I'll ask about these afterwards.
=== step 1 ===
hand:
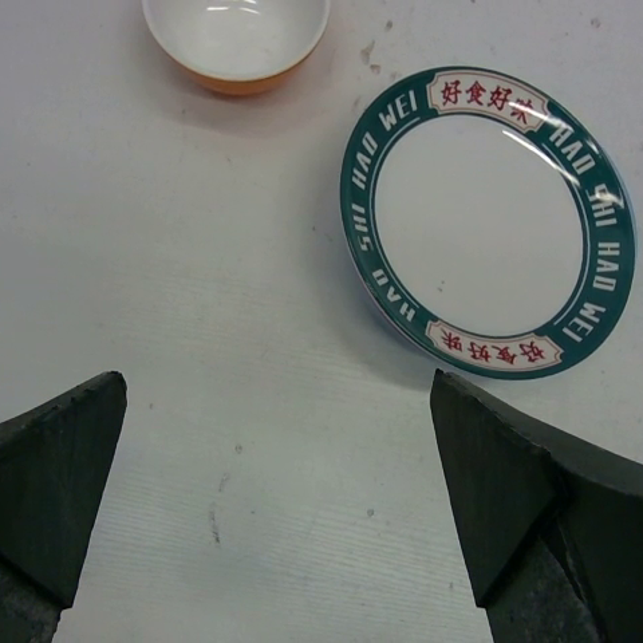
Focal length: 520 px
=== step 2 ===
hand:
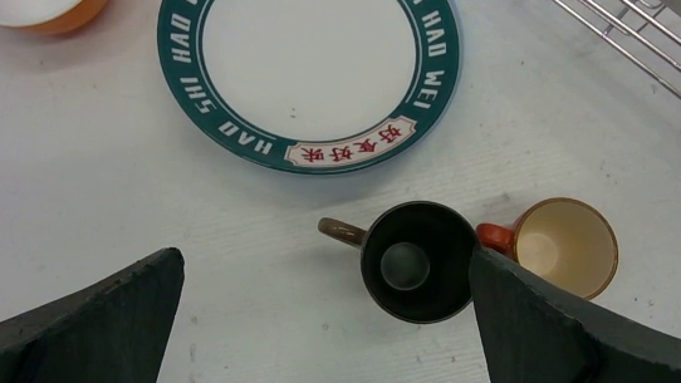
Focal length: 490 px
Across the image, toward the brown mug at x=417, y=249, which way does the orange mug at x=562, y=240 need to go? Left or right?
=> Left.
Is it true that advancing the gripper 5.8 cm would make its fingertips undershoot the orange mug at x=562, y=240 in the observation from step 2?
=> Yes.
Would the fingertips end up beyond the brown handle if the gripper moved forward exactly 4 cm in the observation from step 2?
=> No.
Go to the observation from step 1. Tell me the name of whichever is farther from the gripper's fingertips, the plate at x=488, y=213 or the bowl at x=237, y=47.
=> The bowl.
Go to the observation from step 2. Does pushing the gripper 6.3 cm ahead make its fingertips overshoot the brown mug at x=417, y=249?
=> No.
